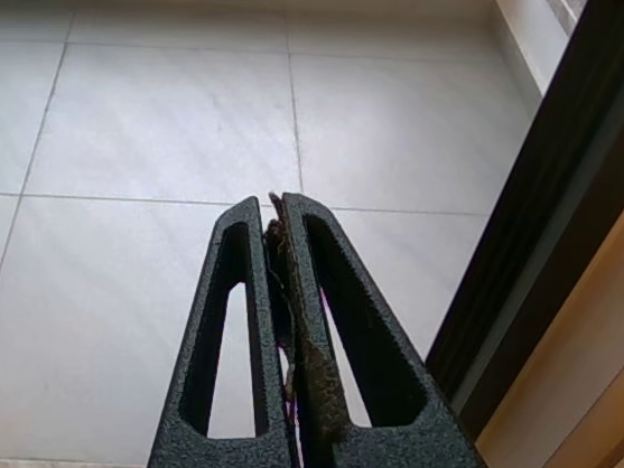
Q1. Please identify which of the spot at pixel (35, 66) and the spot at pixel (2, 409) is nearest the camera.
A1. the spot at pixel (2, 409)

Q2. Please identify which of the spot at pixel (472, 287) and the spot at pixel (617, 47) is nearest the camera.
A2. the spot at pixel (617, 47)

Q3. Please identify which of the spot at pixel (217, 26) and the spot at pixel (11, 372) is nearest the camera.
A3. the spot at pixel (11, 372)

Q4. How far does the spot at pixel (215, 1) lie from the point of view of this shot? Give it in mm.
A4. roughly 2010 mm

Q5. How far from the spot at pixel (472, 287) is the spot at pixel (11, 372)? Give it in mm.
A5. roughly 809 mm

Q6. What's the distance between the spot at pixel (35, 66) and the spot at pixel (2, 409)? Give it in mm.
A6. roughly 945 mm

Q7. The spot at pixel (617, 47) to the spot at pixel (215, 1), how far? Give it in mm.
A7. roughly 1642 mm

